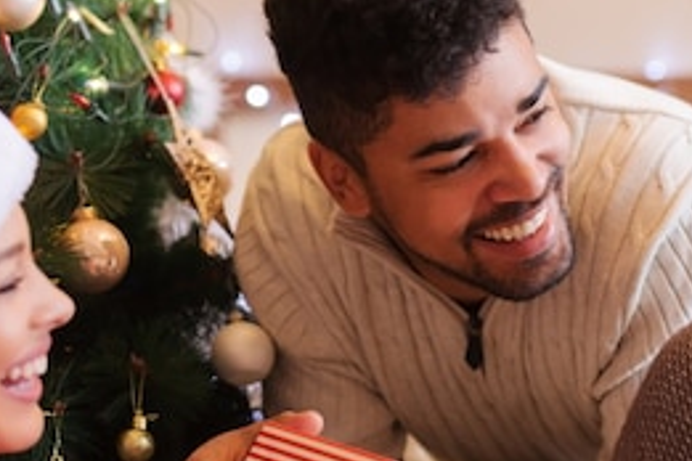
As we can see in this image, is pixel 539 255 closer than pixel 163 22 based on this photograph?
Yes

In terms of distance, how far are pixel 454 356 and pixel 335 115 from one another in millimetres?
320

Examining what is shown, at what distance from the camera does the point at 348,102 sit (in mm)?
1437

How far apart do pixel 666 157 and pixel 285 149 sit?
447 mm

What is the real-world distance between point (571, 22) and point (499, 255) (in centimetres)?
134

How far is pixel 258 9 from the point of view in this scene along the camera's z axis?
111 inches

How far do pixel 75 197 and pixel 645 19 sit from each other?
1362 millimetres

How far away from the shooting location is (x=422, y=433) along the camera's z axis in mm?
1739

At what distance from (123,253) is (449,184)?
1.26 ft

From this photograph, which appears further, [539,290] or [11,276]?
[539,290]

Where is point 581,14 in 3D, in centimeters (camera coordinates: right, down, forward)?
(43, -39, 270)

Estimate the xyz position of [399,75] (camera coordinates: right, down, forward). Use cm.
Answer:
(5, -14, 137)

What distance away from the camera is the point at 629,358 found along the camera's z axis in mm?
1519

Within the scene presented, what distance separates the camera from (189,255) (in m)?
1.74

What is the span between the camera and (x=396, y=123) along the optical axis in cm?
141

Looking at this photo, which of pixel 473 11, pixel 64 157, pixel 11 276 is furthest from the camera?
pixel 64 157

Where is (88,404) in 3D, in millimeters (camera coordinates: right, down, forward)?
(-286, 194, 1694)

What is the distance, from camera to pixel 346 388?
169 cm

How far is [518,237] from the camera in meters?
1.45

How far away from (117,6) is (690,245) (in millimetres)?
705

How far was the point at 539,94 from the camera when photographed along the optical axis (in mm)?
1435

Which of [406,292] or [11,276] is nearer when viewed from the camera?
[11,276]

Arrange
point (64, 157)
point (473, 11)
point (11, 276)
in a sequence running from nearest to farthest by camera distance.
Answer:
point (11, 276), point (473, 11), point (64, 157)
